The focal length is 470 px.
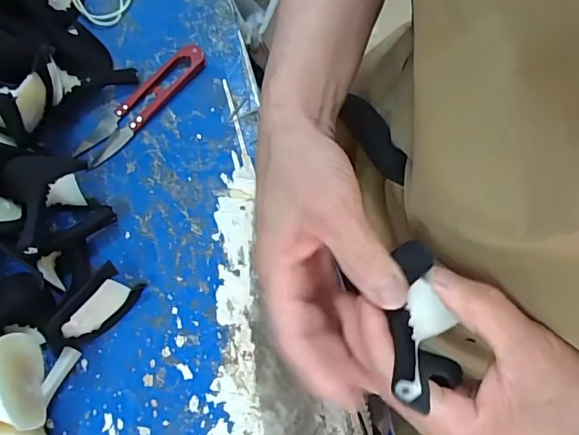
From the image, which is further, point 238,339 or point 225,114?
point 225,114

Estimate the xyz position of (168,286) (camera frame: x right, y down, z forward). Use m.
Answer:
(-0.079, 0.045, 0.310)

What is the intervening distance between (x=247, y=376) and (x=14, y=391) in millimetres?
127

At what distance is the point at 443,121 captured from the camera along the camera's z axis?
0.223 meters

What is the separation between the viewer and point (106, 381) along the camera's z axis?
0.295 m

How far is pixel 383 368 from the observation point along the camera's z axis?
0.685 feet

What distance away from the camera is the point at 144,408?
0.952 ft

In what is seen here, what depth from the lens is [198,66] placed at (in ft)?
1.133

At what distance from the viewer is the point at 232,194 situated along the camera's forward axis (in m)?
0.325

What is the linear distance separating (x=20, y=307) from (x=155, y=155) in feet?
0.427

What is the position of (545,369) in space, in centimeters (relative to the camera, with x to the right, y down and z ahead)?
(10.8, 6.4, 19.9)

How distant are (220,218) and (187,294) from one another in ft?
0.180

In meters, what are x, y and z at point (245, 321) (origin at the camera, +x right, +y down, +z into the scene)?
(-0.028, 0.067, 0.302)

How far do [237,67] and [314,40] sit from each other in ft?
0.326

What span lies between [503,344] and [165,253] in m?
0.211

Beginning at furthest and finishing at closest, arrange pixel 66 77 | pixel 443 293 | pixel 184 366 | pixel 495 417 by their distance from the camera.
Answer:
1. pixel 66 77
2. pixel 184 366
3. pixel 443 293
4. pixel 495 417

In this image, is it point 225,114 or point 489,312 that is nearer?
point 489,312

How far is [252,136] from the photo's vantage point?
0.336 meters

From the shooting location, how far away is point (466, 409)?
7.82 inches

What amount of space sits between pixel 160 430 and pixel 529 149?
0.254 metres

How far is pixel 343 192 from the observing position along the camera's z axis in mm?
219

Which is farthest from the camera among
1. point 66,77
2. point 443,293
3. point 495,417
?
point 66,77

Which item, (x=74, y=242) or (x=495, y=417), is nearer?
(x=495, y=417)
